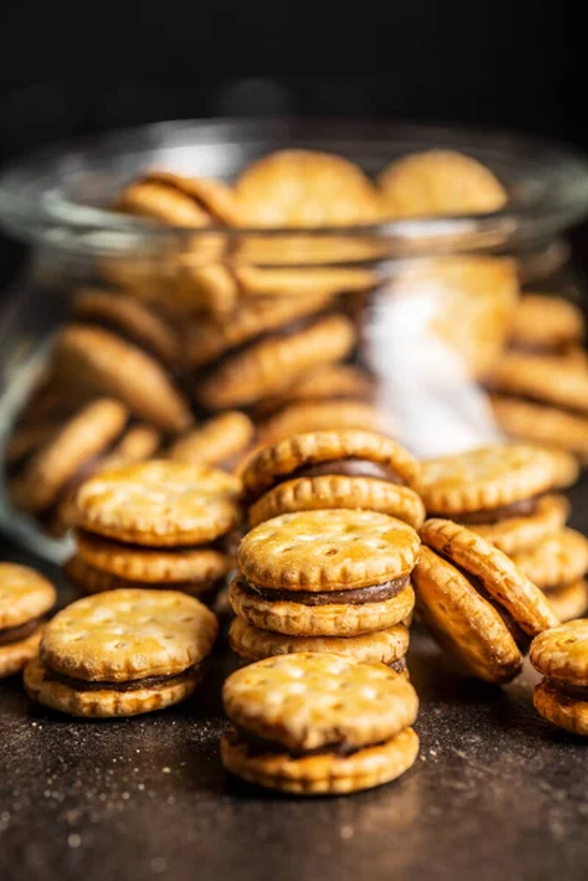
> Compute the norm of the vector from the surface at (137, 282) to the pile of cookie at (155, 529).
around 101 millimeters
> Compute the norm of the vector from the round cracker cookie at (322, 767) to the sandwich cookie at (318, 724).
around 11 millimeters
> Compute the norm of the vector from the chocolate cream filling at (330, 593) to the surface at (482, 637).
around 40 millimeters
